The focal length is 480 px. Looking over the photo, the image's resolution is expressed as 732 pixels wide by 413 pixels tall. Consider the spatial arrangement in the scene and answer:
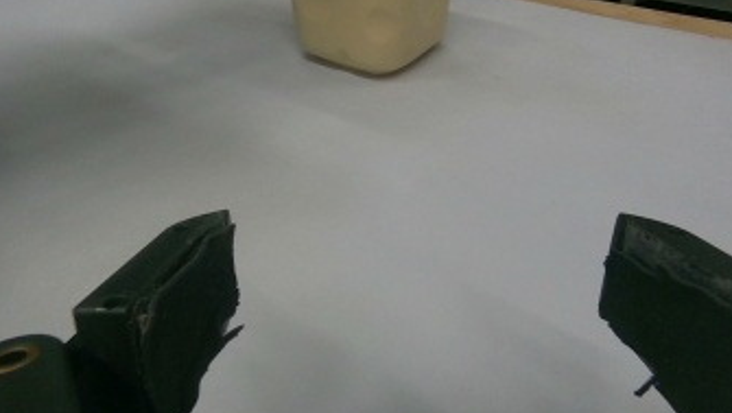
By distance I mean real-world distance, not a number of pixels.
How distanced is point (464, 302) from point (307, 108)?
155 mm

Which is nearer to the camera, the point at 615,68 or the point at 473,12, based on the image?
the point at 615,68

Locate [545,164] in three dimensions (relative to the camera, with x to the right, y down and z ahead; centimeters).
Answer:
(8.6, -2.0, 22.8)

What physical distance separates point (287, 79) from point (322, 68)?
26mm

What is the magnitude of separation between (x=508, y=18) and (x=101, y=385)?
1.234 feet

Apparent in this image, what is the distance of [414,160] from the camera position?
234 mm

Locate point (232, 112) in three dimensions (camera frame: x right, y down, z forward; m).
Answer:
(-0.076, -0.054, 0.273)

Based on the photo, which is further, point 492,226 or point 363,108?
point 363,108

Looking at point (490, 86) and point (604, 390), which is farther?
point (490, 86)

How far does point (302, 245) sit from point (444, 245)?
5.7 cm

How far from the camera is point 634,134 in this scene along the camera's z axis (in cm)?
24.4

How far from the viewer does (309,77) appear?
0.302 m

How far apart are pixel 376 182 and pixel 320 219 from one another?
35 millimetres

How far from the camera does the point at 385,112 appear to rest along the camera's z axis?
0.268 meters

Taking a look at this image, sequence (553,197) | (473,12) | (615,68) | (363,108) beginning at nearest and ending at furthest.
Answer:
(553,197)
(363,108)
(615,68)
(473,12)

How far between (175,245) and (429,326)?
106 mm

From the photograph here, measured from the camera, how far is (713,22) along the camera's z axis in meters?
0.400

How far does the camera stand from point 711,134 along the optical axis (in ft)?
0.797

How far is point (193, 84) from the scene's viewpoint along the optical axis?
30.2 centimetres

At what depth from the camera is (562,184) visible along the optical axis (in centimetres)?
21.7

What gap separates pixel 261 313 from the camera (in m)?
0.169

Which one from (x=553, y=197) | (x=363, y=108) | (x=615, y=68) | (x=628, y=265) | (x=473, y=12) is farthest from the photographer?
(x=473, y=12)

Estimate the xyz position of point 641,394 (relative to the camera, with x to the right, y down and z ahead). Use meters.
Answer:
(0.081, 0.056, 0.138)
